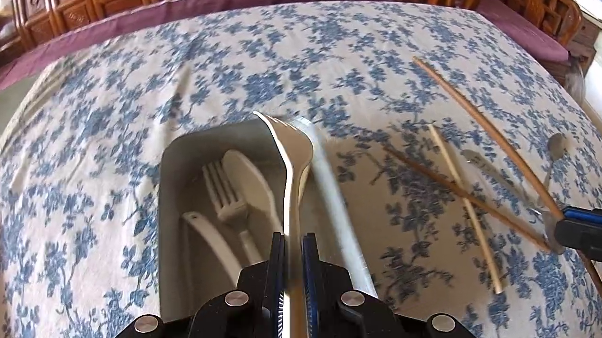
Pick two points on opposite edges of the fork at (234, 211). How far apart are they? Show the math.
Real span ≈ 2.7 cm
Opposite edges: (218, 218), (248, 207)
Apparent span = √((248 − 218)² + (218 − 207)²) = 32 px
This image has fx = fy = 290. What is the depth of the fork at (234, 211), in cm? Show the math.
Distance from the camera = focal length × real span ÷ apparent span = 290 × 2.7 ÷ 32 = 24.5 cm
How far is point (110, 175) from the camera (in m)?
0.265
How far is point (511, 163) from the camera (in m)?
0.268
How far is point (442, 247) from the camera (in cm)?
21.5
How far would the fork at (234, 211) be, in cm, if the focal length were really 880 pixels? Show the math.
Distance from the camera = focal length × real span ÷ apparent span = 880 × 2.7 ÷ 32 = 74.2 cm
